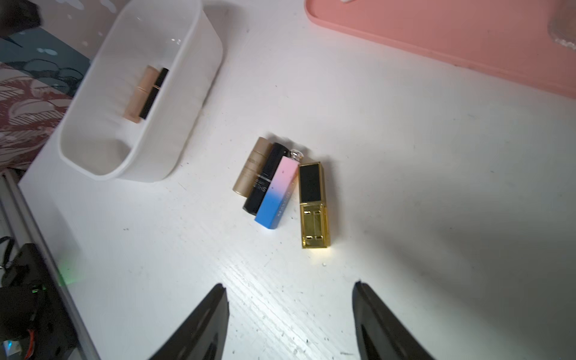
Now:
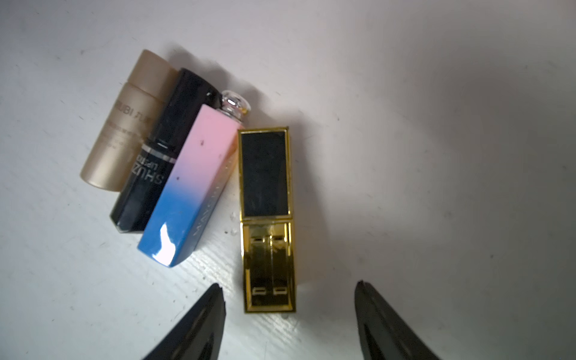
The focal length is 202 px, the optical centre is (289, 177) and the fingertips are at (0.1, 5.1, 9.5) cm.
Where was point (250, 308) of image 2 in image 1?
[305, 246]
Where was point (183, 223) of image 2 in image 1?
[274, 208]
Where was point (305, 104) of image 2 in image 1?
[330, 152]
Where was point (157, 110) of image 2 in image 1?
[263, 160]
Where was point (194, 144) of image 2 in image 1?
[279, 172]
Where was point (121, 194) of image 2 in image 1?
[248, 197]
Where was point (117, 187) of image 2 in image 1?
[246, 194]
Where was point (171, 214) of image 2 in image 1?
[269, 204]
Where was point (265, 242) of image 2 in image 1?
[311, 214]
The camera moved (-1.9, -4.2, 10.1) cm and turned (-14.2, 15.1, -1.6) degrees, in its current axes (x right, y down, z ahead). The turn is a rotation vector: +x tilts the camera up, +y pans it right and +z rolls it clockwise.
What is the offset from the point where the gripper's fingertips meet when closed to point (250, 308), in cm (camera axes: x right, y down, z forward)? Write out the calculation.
Match in image 1: (305, 246)
Lens distortion: small
With the camera's turn undone = (305, 246) rotated by (14.2, -15.1, 1.6) degrees = (250, 193)
Disparity in y = 193 − 308 = -115 px
Pixels from centre = 193 − 177 = 16 px
Depth = (focal length × move down − pixels from centre × move ahead) ÷ disparity = (202 × (-4.2) − 16 × 10.1) ÷ (-115) = (-848.4 − 161.6) ÷ (-115) = -1010 ÷ (-115) = 8.8 cm
Right of the camera ≈ -1.7 cm
Down from the camera ≈ 5.3 cm
From the fingertips = (right, down, depth) − fingertips = (-1.7, 5.3, 8.8) − (0.1, 5.1, 9.5) = (-1.8, 0.2, -0.7) cm
Is that point where the fingertips would close? yes
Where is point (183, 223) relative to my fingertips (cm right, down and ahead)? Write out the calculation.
Match in image 1: (274, 208)
Lens distortion: small
With the camera's turn undone = (274, 208) rotated by (14.2, -15.1, 1.6) degrees = (218, 156)
Disparity in y = 156 − 223 = -67 px
Pixels from centre = 156 − 177 = -21 px
Depth = (focal length × move down − pixels from centre × move ahead) ÷ disparity = (202 × (-4.2) − (-21) × 10.1) ÷ (-67) = (-848.4 − (-212.1)) ÷ (-67) = -636.3 ÷ (-67) = 9.5 cm
Right of the camera ≈ -5.0 cm
Down from the camera ≈ 2.0 cm
From the fingertips = (right, down, depth) − fingertips = (-5.0, 2.0, 9.5) − (0.1, 5.1, 9.5) = (-5.1, -3.1, 0.0) cm
Is that point where the fingertips would close? no
